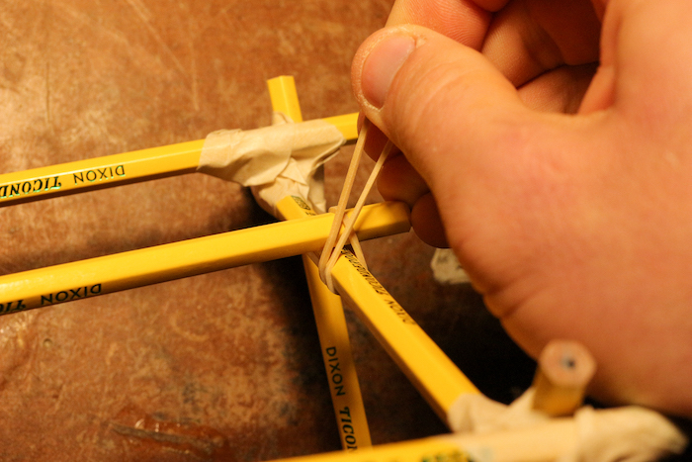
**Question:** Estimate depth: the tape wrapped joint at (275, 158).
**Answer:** ~17.9 centimetres

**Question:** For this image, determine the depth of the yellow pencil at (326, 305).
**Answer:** ~18.5 centimetres

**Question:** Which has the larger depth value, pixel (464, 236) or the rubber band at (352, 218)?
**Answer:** the rubber band at (352, 218)

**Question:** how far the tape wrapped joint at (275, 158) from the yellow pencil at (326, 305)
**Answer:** ~4.1 centimetres

